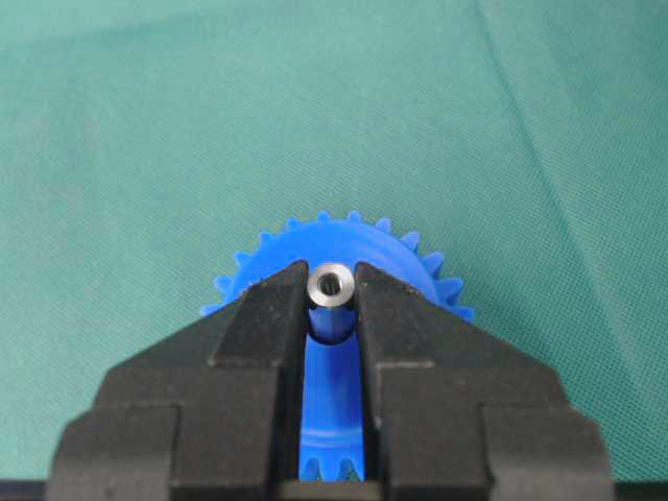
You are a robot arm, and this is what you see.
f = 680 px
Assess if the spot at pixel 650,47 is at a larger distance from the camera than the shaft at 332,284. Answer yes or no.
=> yes
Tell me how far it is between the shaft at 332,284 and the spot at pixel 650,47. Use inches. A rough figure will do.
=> 7 inches
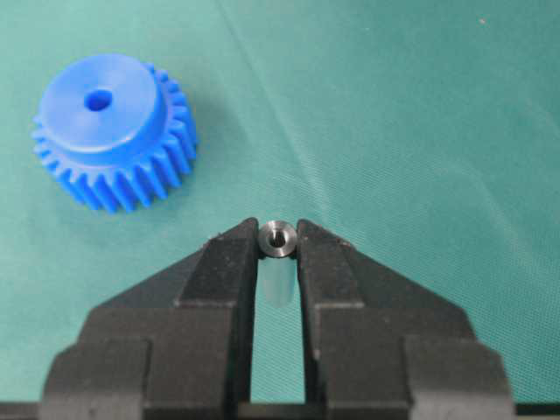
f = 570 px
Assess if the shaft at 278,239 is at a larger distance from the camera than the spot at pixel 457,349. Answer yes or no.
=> yes
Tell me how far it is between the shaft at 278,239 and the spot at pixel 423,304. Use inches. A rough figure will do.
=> 2 inches
